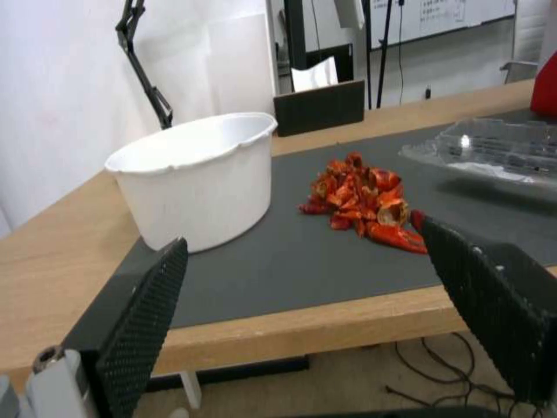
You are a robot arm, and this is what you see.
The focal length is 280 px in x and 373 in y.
Between the point at [400, 62] and the point at [127, 378], the object deeper in the scene is the point at [400, 62].
Between the point at [327, 18] and the point at [285, 283], the object deeper in the scene is the point at [327, 18].
Between the point at [38, 173] and the point at [507, 277], the object deeper in the scene is the point at [38, 173].
The point at [400, 46] is at a depth of 101.3 in.
The segment joining the point at [507, 277] and the point at [400, 62] has a length of 117.0 in.
Going straight from the point at [127, 378] to the point at [38, 173] covers 41.5 in.
